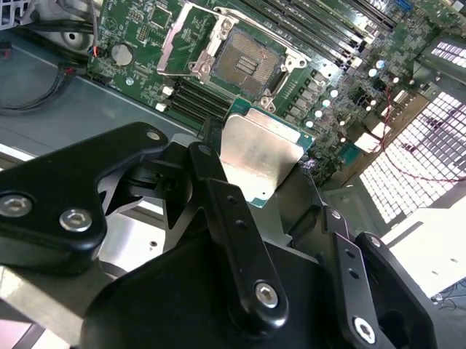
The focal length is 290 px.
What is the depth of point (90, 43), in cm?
29.7
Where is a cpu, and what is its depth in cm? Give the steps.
Location: (259, 156)
Endpoints: (222, 128), (286, 176)
Size in pixels = √((286 - 222)² + (176 - 128)²) = 80 px
Real size ≈ 4.3 cm
Depth = focal length × real size / size in pixels = 290 × 4.3 / 80 = 15.6 cm
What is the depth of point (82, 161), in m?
0.08
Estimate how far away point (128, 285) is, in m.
0.06
